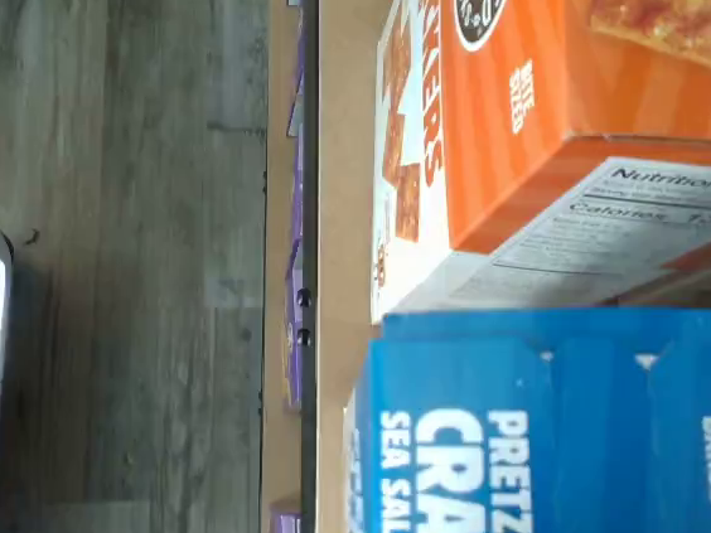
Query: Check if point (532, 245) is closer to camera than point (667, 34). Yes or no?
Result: No
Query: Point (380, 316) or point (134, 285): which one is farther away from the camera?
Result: Point (134, 285)
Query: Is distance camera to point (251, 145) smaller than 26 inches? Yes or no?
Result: No
